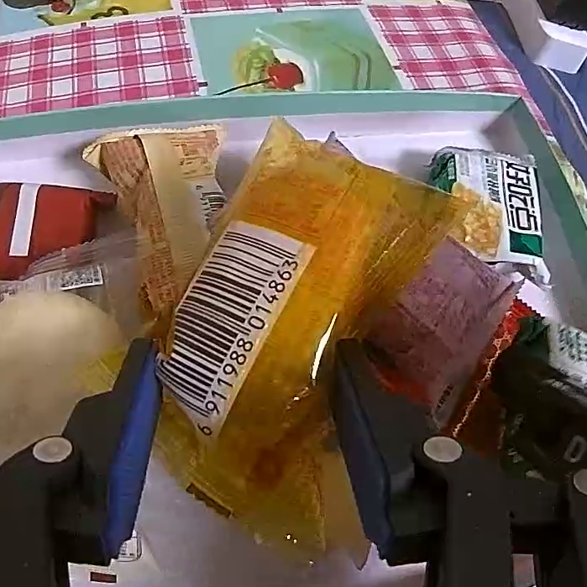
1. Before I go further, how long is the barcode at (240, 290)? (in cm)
4.4 cm
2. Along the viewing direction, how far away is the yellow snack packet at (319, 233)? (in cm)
11.7 cm
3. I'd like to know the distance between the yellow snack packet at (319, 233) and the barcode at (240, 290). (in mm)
23 mm
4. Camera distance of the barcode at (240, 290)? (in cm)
11.0 cm
